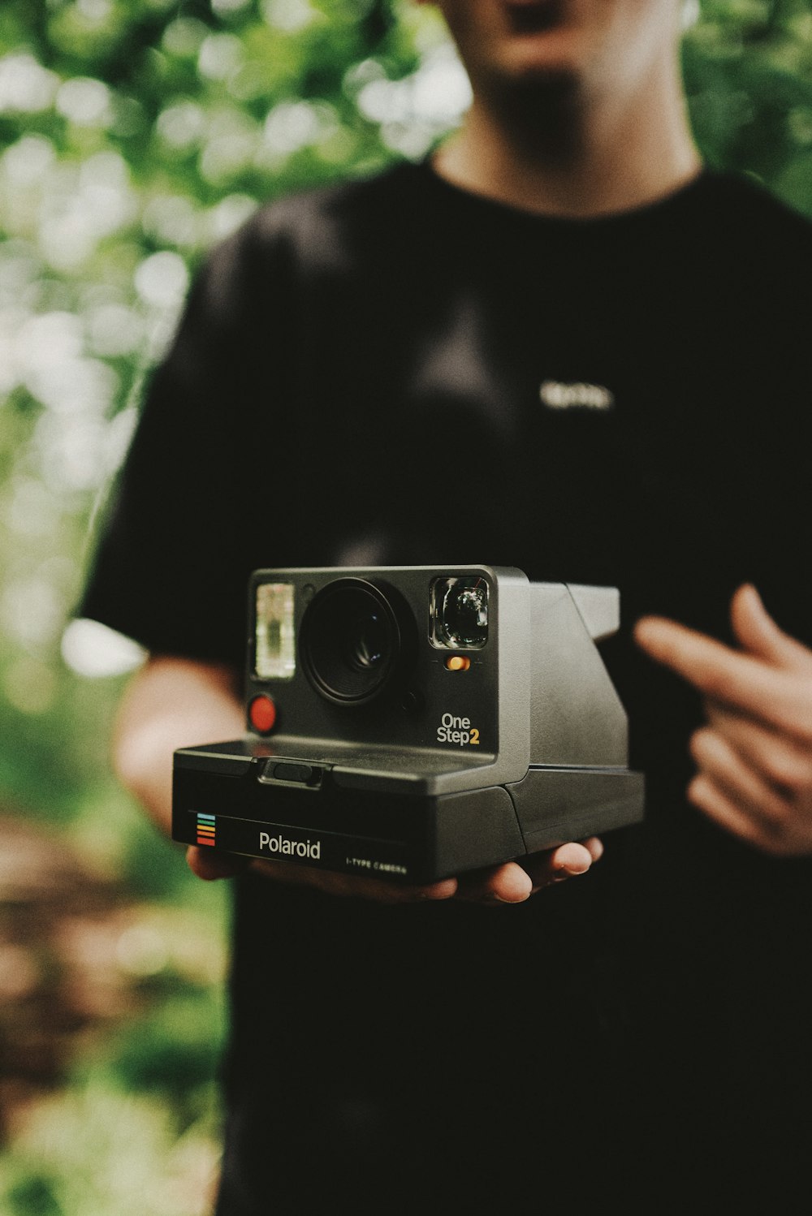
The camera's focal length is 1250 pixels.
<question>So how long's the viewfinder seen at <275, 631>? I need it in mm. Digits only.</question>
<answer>30</answer>
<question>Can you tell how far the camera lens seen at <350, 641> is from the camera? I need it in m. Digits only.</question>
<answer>0.383</answer>
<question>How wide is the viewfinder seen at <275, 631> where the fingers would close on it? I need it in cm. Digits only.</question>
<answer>1.2</answer>
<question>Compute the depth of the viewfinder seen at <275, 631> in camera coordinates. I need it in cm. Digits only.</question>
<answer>39.5</answer>
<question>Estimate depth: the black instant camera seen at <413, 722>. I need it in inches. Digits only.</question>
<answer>14.4</answer>
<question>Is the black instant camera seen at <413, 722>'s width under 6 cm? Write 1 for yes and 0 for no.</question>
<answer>0</answer>
